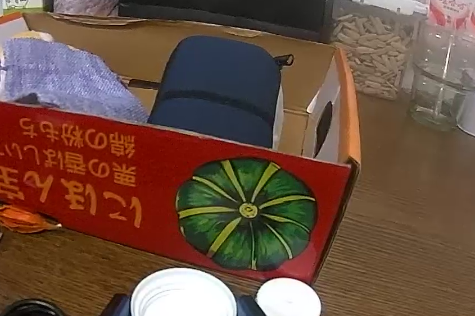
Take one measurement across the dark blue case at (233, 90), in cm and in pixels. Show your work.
Actual size ≈ 7.1 cm
Opposite edges: (162, 75), (279, 100)
Apparent size = √((279 − 162)² + (100 − 75)²) = 120 px
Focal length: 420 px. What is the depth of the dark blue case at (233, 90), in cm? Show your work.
Distance = focal length × actual size ÷ apparent size = 420 × 7.1 ÷ 120 = 24.9 cm
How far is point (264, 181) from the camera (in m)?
0.164
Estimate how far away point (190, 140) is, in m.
0.163
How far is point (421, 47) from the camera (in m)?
0.401
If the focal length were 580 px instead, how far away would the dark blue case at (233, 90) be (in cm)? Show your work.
Distance = focal length × actual size ÷ apparent size = 580 × 7.1 ÷ 120 = 34.3 cm
